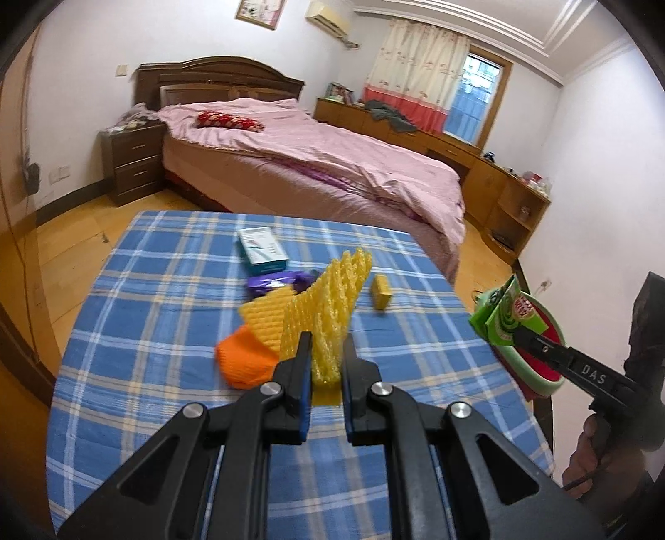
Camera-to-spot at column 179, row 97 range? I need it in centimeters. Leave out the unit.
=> 136
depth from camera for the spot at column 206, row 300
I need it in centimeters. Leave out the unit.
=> 27
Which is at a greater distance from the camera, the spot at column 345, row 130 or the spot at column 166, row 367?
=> spot at column 345, row 130
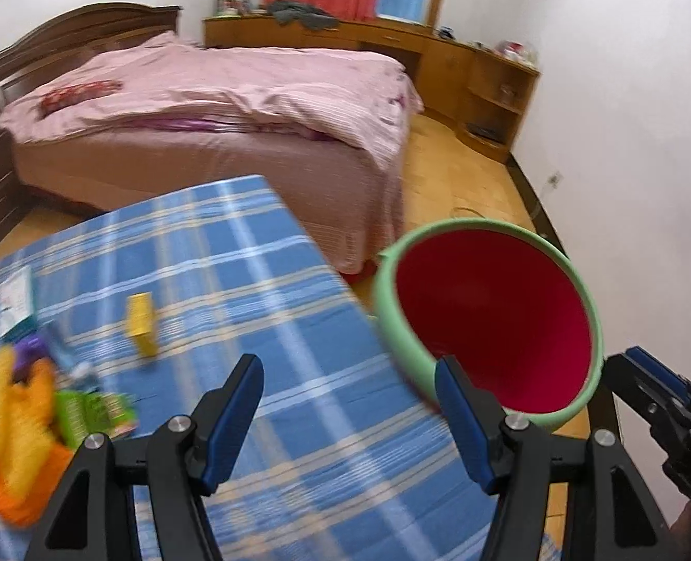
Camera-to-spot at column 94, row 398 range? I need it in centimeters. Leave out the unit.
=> 16
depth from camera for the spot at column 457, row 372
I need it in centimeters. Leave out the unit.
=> 10
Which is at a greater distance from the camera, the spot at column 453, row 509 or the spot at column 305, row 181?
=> spot at column 305, row 181
